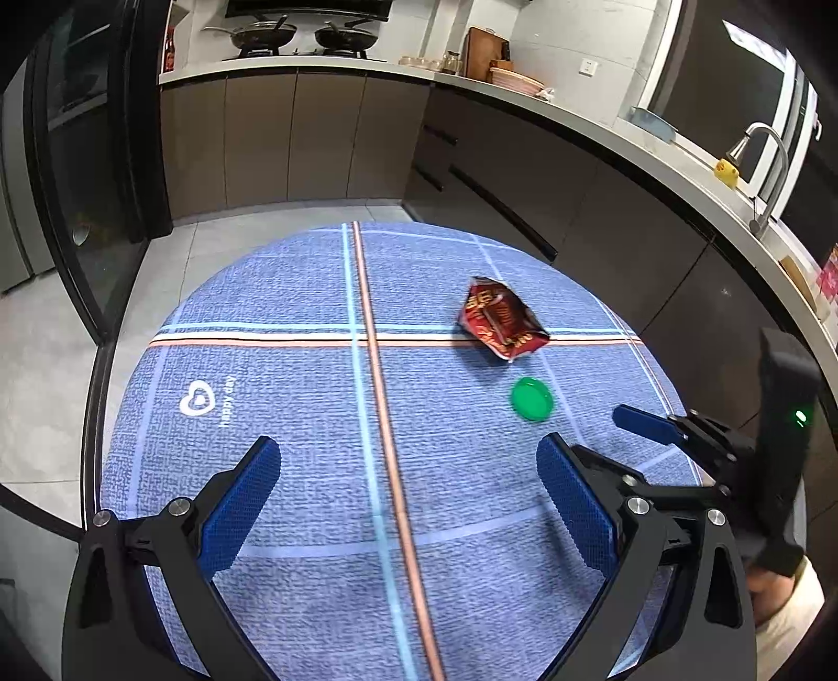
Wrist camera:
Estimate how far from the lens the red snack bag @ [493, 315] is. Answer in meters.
0.268 m.
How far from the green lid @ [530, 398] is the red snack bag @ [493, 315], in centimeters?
7.7 cm.
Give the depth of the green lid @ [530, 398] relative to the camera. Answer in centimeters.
24.8 cm.
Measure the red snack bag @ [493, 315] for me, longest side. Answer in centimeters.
7.5 cm.
